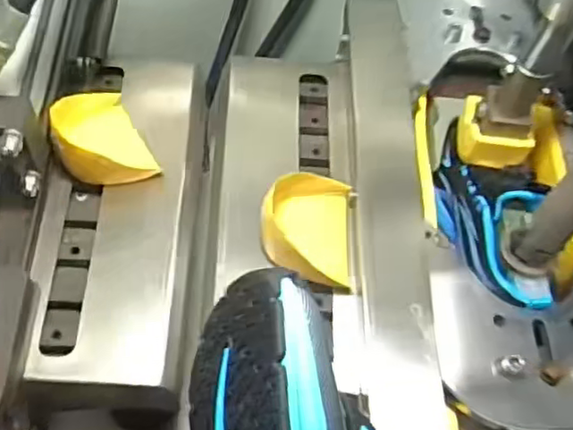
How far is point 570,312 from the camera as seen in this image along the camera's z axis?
0.570 metres

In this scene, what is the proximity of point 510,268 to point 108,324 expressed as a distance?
1.144ft

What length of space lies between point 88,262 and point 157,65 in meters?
0.302

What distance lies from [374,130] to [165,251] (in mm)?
225

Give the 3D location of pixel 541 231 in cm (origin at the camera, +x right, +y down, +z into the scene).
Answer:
(20.2, 1.4, 50.8)

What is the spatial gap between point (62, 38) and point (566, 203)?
0.467 meters

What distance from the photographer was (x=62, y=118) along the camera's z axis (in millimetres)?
564

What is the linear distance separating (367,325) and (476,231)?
15.6 centimetres

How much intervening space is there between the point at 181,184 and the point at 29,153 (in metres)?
0.144

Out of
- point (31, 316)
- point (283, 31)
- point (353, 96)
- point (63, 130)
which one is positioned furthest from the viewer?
point (283, 31)

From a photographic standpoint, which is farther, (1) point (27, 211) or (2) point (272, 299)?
(1) point (27, 211)

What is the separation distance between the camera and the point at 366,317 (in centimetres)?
52.0

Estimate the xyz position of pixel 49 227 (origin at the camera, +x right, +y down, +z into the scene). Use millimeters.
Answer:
(-214, 11, 548)

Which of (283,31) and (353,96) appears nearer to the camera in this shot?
(353,96)

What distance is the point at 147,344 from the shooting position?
51.4 cm

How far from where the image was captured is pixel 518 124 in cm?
60.5

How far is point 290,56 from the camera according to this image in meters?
0.892

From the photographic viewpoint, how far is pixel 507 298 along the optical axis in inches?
21.49

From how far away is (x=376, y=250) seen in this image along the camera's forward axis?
21.53 inches

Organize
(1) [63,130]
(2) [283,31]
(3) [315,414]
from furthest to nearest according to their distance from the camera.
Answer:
1. (2) [283,31]
2. (1) [63,130]
3. (3) [315,414]

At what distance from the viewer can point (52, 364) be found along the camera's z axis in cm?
49.5

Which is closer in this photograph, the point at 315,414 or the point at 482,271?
the point at 315,414

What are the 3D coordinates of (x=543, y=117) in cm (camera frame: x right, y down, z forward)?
(27.3, -10.3, 68.9)
